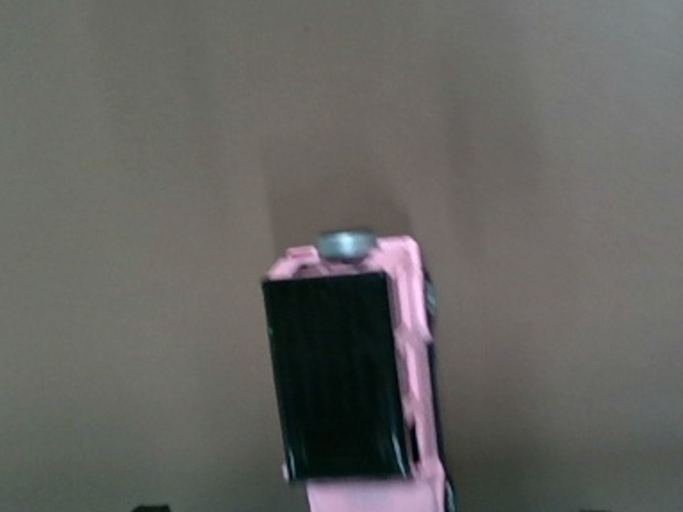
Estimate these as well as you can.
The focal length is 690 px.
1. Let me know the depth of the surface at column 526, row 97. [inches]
9.5
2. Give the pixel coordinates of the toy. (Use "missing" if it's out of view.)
column 357, row 405
